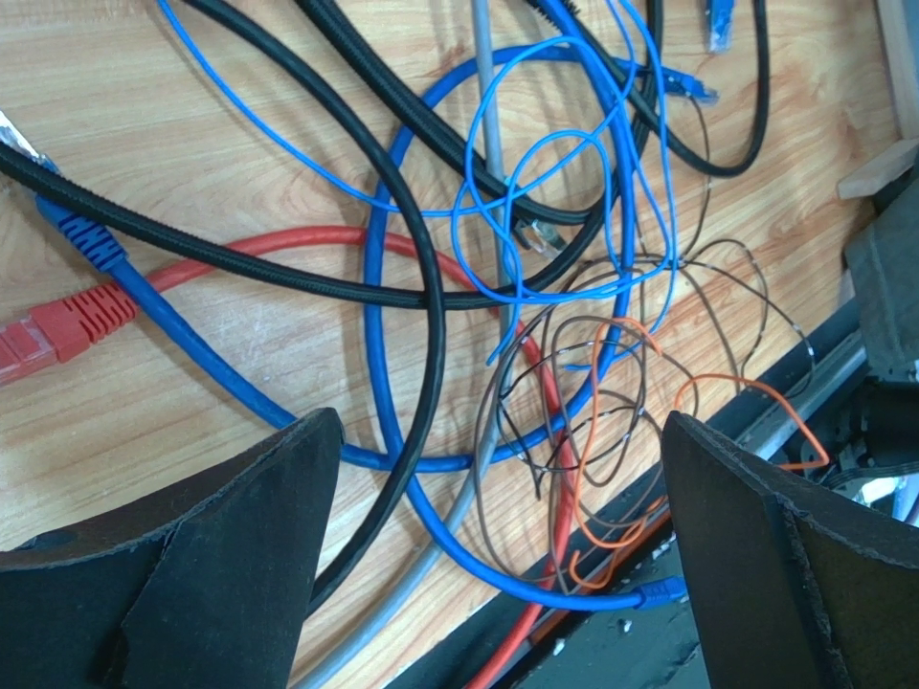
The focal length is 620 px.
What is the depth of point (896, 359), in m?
0.411
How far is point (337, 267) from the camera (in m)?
0.210
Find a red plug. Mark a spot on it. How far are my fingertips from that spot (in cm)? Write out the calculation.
Where the fingertips would meet: pixel (500, 430), depth ≈ 14.9 cm
Red plug: pixel (67, 323), depth ≈ 15.5 cm
Ahead = object depth − fingertip depth = 15.5 − 14.9 = 0.6 cm
Right of the fingertips ≈ -10.9 cm
Down from the fingertips ≈ -2.6 cm
Total distance = √(ahead² + right² + down²) = √(0.6² + (-10.9)² + (-2.6)²) = 11.2 cm
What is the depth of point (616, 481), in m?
0.295
